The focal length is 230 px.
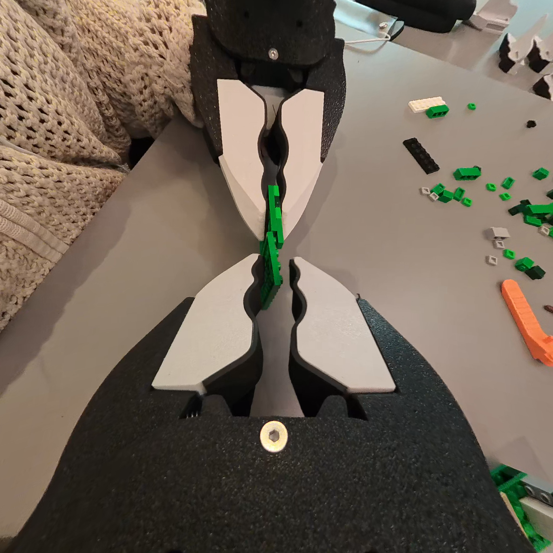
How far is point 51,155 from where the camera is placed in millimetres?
162

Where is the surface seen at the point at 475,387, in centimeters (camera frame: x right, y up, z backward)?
(15.4, -8.6, -17.9)

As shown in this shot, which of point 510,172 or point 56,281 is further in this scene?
point 510,172

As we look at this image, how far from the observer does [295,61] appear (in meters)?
0.13

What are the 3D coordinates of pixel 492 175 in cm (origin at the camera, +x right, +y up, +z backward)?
(24.3, 11.4, -26.2)

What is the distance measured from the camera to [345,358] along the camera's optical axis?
7.1 cm

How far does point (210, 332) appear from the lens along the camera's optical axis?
0.08 metres

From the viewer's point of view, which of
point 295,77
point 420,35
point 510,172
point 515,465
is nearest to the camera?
point 295,77

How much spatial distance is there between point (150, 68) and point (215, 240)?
6.55 inches

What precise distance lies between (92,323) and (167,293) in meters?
0.05

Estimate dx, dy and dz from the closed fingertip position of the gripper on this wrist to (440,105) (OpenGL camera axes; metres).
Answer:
(0.199, 0.198, -0.139)

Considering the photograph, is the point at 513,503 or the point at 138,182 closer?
the point at 513,503

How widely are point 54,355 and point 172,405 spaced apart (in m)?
0.16

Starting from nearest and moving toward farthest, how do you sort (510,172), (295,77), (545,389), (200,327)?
(200,327) < (295,77) < (545,389) < (510,172)

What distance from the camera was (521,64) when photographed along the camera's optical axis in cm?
37.8

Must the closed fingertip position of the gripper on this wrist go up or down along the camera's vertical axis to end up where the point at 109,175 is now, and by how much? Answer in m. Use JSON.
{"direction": "up", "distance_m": 0.078}

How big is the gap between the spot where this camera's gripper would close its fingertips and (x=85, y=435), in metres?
0.11

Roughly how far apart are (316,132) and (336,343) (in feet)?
0.42

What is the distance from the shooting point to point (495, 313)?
20.3 centimetres

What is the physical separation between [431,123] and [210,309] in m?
0.35

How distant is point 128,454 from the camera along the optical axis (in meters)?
0.05

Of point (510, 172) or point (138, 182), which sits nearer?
point (138, 182)

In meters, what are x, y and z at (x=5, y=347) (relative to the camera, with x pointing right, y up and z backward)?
(-0.178, -0.047, -0.152)

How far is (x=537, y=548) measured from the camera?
136mm

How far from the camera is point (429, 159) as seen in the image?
10.00 inches

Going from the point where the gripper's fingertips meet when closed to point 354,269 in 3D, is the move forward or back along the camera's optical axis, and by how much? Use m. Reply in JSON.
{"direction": "forward", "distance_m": 0.059}

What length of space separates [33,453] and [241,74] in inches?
9.87
